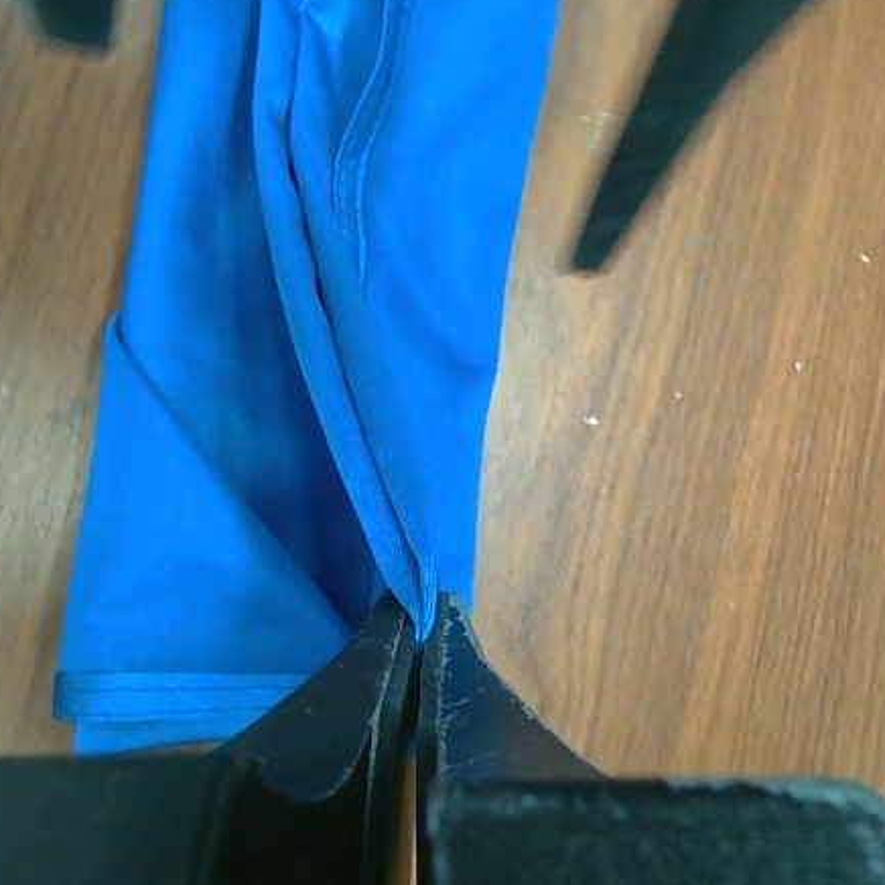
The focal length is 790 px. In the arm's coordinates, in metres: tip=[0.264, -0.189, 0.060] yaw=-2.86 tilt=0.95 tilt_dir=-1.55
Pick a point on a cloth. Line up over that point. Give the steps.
Cloth: at (301, 342)
Where the gripper would land: (367, 590)
Offset right in the picture ≈ -0.019 m
Offset up in the picture ≈ 0.056 m
Picture right, in the arm's axes = (cos(yaw), sin(yaw)) = (cos(-2.86), sin(-2.86)) = (-0.961, -0.278)
Picture up, in the arm's axes = (-sin(yaw), cos(yaw)) = (0.278, -0.961)
Move = offset right × picture right + offset up × picture up = -0.019 × (-0.961, -0.278) + 0.056 × (0.278, -0.961) = (0.034, -0.049) m
New position = tip + move = (0.264, -0.189) + (0.034, -0.049) = (0.298, -0.238) m
Length of the move = √(0.034² + (-0.049)²) = 0.060 m
Already lined up (within 0.02 m)? 0.060 ≥ 0.02, so no
